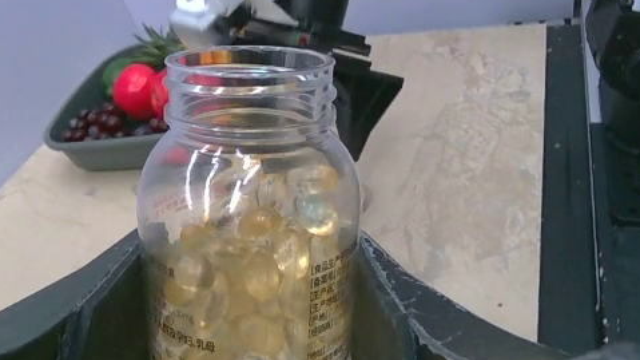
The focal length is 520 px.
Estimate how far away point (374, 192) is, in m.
0.524
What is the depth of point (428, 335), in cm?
7.7
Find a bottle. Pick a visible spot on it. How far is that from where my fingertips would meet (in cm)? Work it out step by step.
Where the fingertips would meet: at (253, 243), depth ≈ 14.8 cm
Bottle: at (247, 233), depth ≈ 10.2 cm
Ahead = object depth - fingertip depth = 10.2 - 14.8 = -4.6 cm
Right of the fingertips ≈ 0.1 cm
Down from the fingertips ≈ -0.9 cm
Distance = √(ahead² + right² + down²) = √((-4.6)² + 0.1² + (-0.9)²) = 4.7 cm
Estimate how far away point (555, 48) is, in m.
0.612
